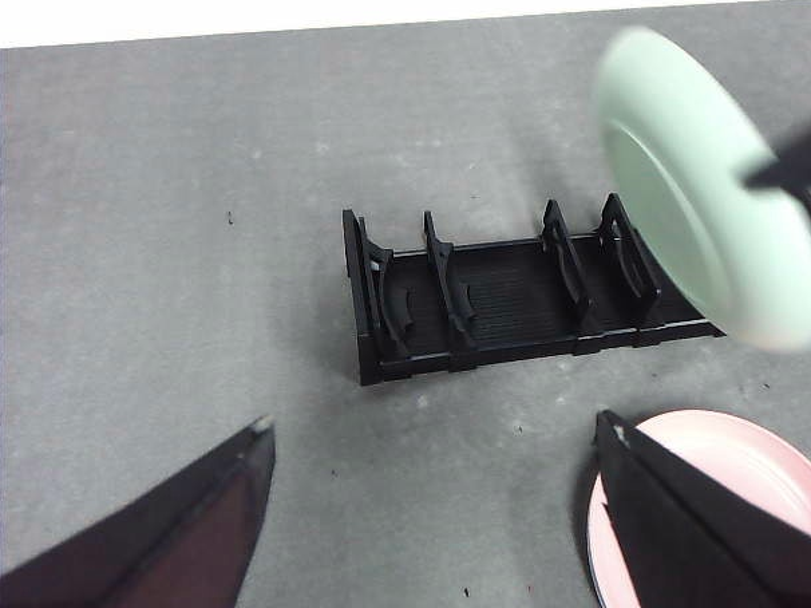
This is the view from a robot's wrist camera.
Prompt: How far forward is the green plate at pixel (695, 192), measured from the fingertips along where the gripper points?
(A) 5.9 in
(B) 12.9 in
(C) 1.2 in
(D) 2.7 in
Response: (A) 5.9 in

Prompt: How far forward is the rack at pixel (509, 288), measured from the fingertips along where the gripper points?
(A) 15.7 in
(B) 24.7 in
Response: (A) 15.7 in

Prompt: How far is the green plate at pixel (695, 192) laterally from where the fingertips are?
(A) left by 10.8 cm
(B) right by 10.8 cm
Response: (B) right by 10.8 cm

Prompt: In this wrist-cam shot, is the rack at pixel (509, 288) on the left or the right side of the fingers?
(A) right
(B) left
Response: (A) right

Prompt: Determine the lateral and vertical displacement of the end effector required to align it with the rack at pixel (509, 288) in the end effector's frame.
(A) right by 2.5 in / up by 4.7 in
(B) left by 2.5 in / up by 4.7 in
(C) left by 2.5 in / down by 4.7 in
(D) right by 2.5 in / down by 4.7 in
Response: (D) right by 2.5 in / down by 4.7 in

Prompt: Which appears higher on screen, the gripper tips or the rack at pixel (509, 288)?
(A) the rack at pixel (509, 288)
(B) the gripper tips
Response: (A) the rack at pixel (509, 288)

